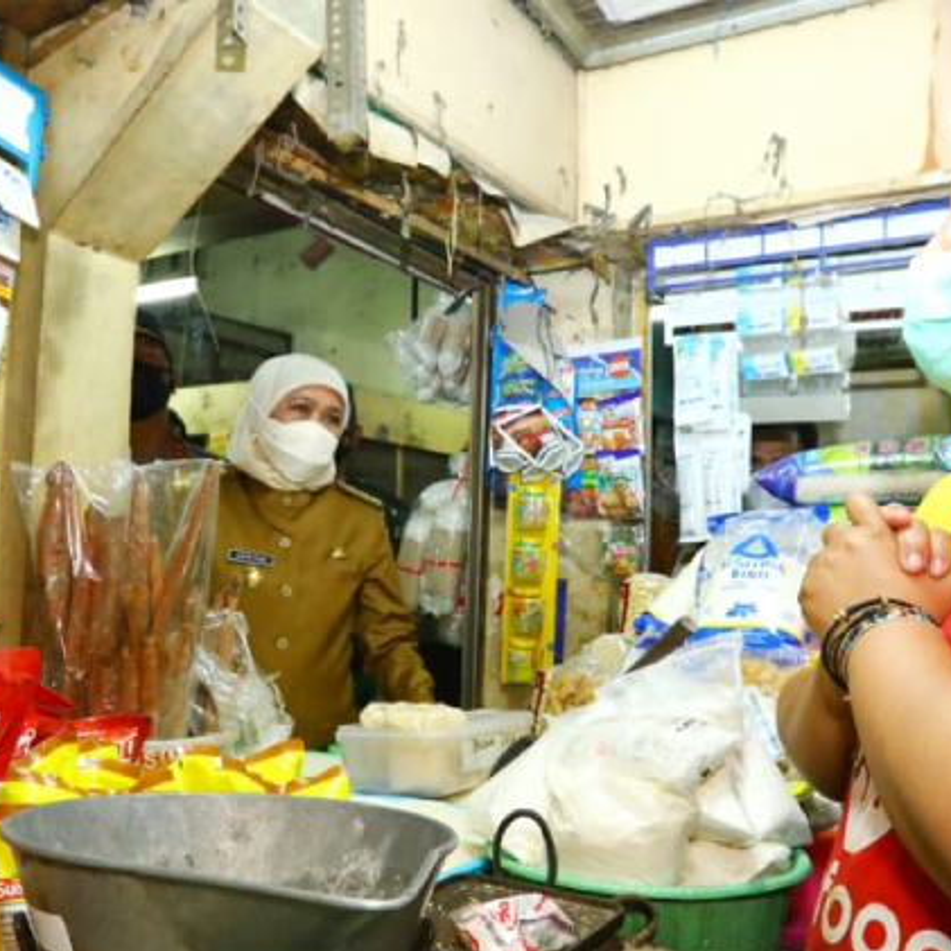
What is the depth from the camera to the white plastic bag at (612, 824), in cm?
147.0
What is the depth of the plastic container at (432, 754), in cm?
213.9
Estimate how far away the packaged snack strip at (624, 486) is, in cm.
384.8
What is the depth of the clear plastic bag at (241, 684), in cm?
222.5
